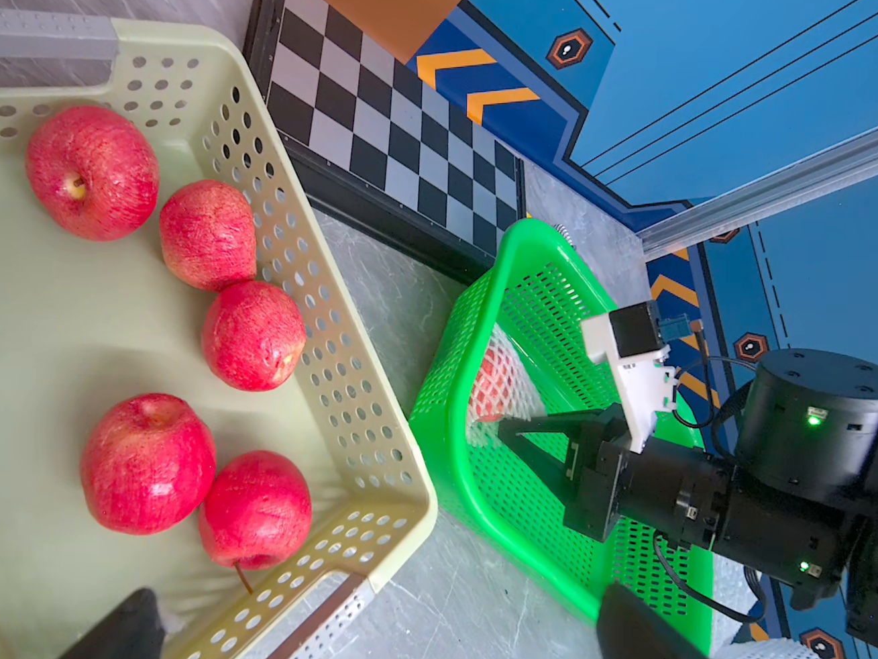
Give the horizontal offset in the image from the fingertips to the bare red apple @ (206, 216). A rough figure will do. Looks like 97 mm to the left.
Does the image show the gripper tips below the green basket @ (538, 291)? Yes.
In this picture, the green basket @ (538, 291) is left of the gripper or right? For the green basket, it's right.
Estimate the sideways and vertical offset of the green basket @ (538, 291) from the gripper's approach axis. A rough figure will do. Move the gripper 154 mm to the right and 61 mm down.
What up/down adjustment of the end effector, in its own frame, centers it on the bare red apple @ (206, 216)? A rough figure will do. Move the gripper 40 mm up.
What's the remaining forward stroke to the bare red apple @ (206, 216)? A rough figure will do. Approx. 191 mm.
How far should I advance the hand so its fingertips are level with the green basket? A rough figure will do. Still 364 mm.
